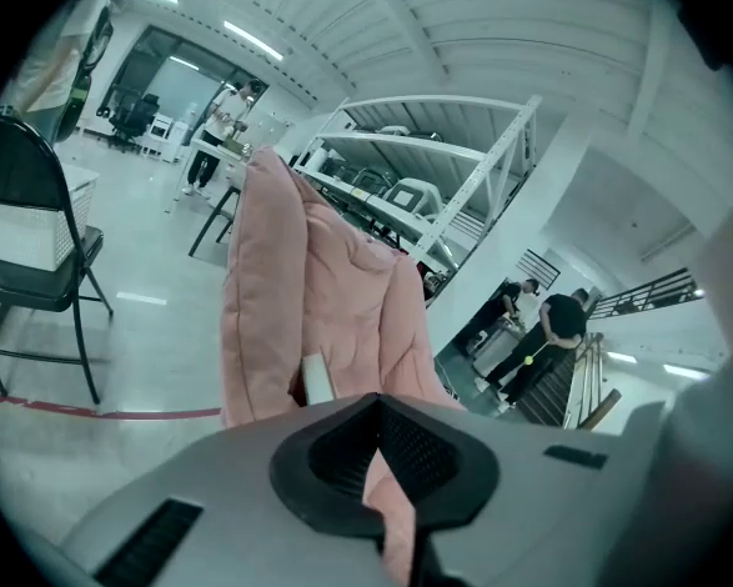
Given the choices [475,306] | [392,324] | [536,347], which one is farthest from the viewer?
[536,347]

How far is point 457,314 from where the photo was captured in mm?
1133

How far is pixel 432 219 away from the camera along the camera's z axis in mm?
859

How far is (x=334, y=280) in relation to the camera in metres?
0.368

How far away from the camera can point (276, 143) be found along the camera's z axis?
356.7 cm

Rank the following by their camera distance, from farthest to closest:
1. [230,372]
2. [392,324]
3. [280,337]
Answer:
[392,324] > [280,337] > [230,372]

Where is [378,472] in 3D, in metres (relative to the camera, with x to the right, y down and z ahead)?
(0.028, 0.463, 0.369)

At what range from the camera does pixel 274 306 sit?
0.605 feet

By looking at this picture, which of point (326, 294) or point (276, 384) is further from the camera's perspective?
point (326, 294)

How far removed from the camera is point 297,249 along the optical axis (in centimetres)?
24.3

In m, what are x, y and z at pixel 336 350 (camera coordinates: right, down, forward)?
(-0.077, 0.144, 0.461)

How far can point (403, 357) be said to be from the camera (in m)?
0.616

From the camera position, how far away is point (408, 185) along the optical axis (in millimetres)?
1005

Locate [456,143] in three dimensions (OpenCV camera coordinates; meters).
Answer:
(0.708, -1.227, 1.203)

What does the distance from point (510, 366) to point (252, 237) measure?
238.1 centimetres

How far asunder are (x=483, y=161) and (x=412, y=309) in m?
0.730

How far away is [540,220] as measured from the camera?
907mm

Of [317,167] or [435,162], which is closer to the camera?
[435,162]

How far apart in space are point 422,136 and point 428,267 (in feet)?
3.716

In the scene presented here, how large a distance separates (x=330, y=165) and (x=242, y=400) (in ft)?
6.905

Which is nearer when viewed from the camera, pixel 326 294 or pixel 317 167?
pixel 326 294

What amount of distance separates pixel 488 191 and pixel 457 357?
86.23 inches

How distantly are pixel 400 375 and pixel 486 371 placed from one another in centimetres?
235.3
